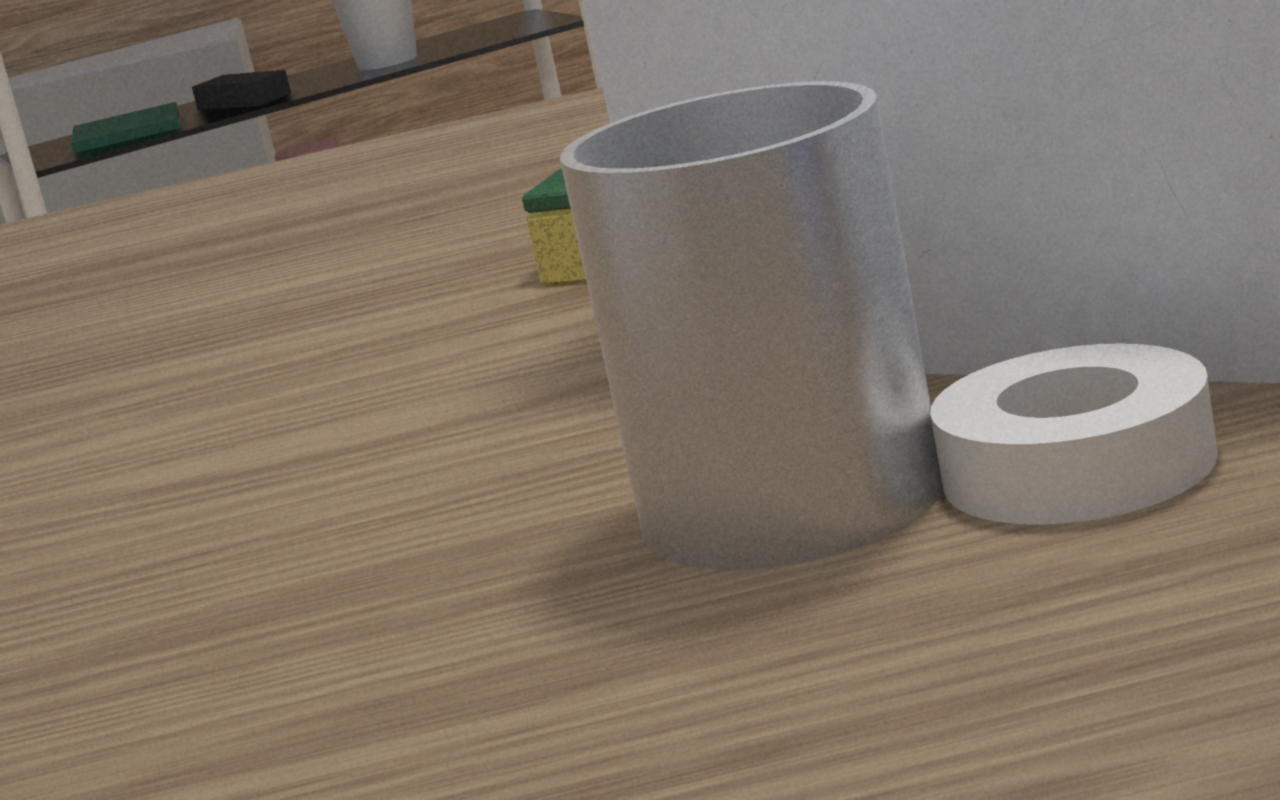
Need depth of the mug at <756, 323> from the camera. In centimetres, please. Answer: Approx. 50.6 cm
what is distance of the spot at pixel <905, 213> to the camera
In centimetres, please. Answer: Approx. 61.2 cm
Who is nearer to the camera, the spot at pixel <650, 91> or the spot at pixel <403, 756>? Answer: The spot at pixel <403, 756>
